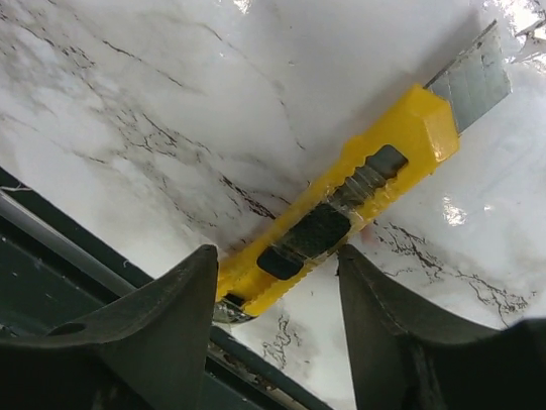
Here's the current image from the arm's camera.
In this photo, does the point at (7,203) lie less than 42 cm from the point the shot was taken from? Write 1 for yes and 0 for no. 1
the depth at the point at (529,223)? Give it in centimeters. 12.8
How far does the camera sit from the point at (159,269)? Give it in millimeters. 177
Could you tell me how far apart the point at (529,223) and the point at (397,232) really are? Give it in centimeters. 4.4
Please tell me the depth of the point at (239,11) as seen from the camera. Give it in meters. 0.109
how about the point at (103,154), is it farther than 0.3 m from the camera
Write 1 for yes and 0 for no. 0
